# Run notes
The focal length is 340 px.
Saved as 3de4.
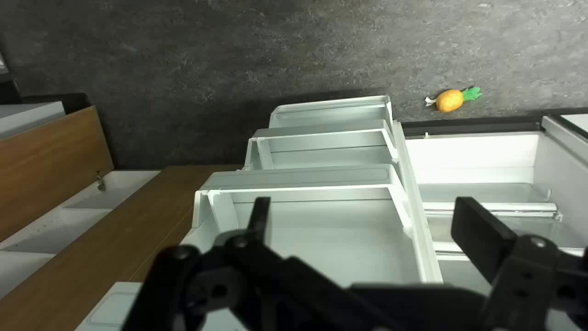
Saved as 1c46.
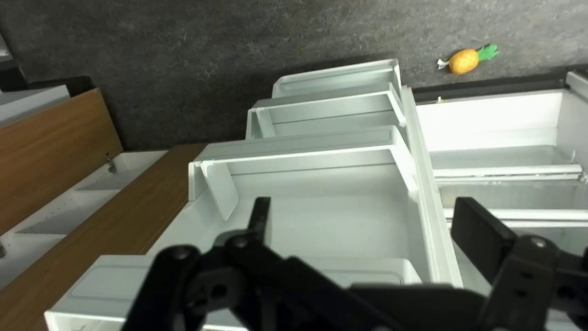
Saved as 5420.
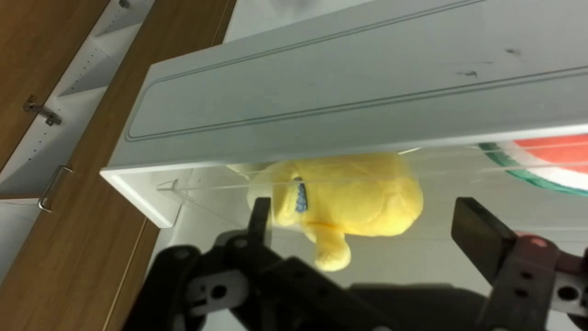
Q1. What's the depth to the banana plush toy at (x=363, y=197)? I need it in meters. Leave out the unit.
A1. 0.16

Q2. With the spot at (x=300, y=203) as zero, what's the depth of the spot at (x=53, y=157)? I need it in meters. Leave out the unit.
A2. 0.86

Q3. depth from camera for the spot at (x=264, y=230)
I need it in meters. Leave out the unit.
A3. 0.13

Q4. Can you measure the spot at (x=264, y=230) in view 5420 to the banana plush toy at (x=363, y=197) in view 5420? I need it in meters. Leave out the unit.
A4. 0.06

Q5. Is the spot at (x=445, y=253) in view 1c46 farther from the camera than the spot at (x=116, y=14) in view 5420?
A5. No.

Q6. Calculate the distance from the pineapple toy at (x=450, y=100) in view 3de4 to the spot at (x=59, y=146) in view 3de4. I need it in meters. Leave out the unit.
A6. 1.70

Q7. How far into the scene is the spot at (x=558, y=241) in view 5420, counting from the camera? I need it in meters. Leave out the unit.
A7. 0.23

